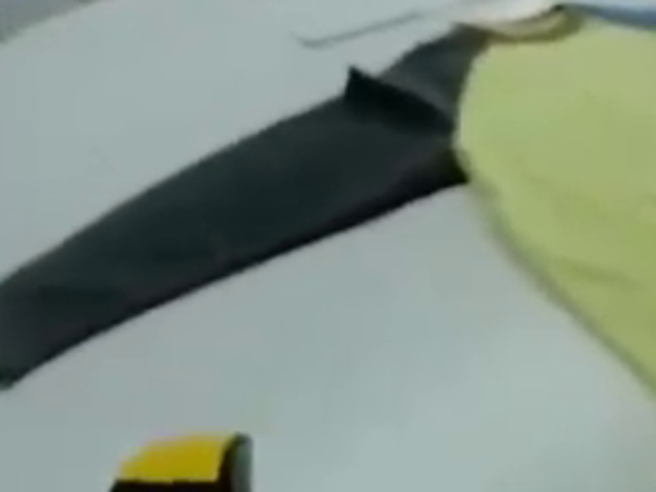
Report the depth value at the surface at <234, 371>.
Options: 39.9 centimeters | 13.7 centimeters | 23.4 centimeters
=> 23.4 centimeters
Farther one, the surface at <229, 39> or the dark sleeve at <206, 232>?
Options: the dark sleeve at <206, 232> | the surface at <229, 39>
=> the surface at <229, 39>
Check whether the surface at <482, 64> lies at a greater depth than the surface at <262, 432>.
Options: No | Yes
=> Yes
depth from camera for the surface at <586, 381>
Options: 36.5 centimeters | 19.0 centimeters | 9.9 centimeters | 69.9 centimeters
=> 19.0 centimeters
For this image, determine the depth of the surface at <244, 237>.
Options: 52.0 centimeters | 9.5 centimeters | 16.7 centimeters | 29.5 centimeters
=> 29.5 centimeters
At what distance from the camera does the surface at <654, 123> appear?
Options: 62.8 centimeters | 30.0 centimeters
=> 30.0 centimeters
